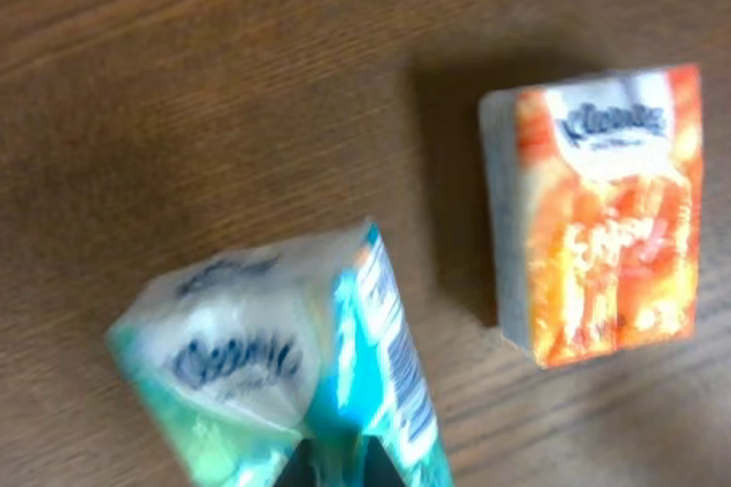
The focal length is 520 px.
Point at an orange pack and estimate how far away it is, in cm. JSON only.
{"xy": [593, 140], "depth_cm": 13.2}
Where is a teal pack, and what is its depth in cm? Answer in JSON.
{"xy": [262, 343], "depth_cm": 9.2}
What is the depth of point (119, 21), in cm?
13.4
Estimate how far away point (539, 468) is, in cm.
18.9
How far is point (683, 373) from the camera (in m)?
0.19
